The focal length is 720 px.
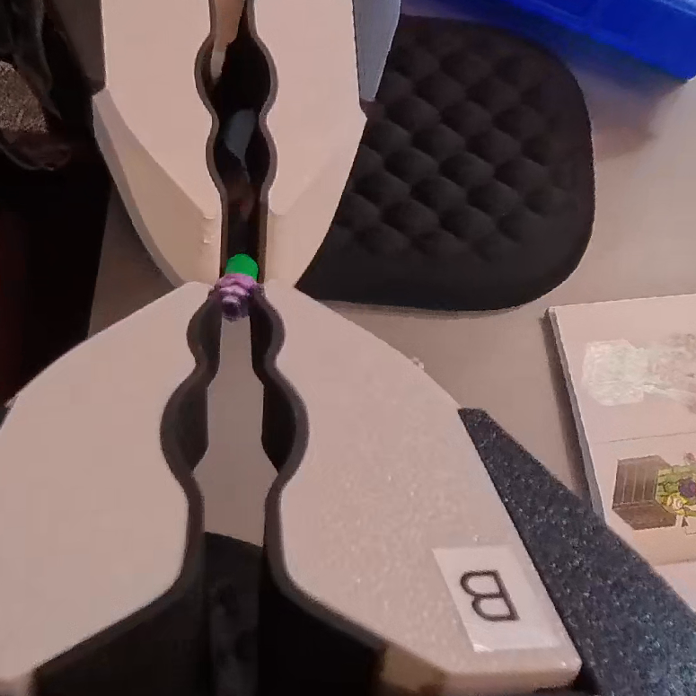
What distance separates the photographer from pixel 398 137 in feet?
0.958

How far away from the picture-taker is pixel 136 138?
151mm

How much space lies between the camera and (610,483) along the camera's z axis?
286mm

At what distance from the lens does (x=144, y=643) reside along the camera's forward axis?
6.7 cm

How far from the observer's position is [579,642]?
7.2cm

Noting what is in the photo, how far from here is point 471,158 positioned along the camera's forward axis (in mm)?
295

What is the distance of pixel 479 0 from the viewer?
340 millimetres
